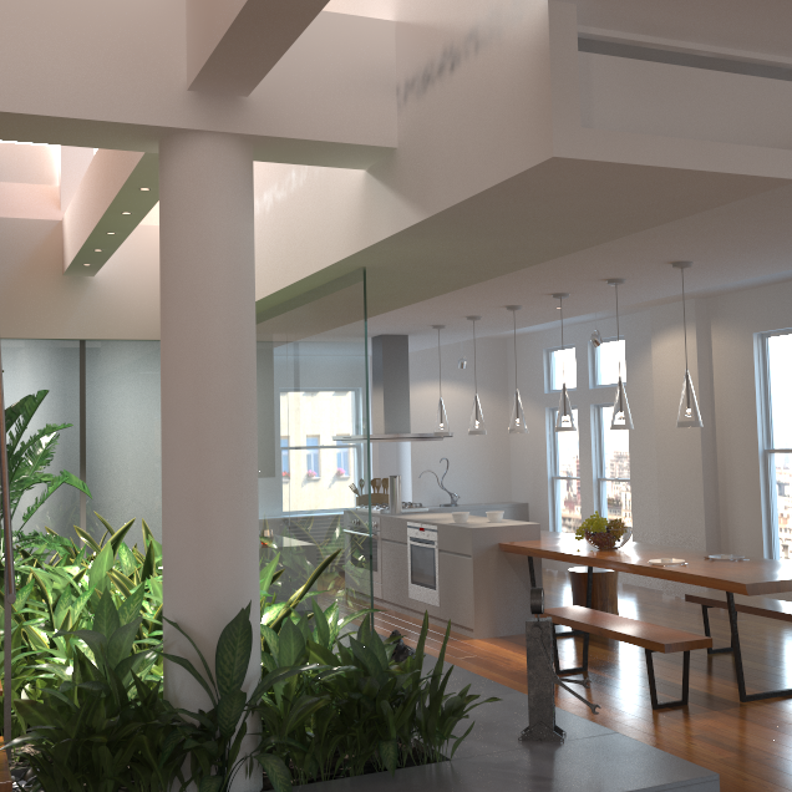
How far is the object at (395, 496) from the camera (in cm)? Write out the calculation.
Opposite edges: (393, 474), (395, 514)
Actual size ≈ 36.6 cm
Apparent size = √((395 - 393)² + (514 - 474)²) = 40 px
Focal length ≈ 1100 px
Depth = focal length · actual size / apparent size = 1100 · 36.6 / 40 = 1006.5 cm
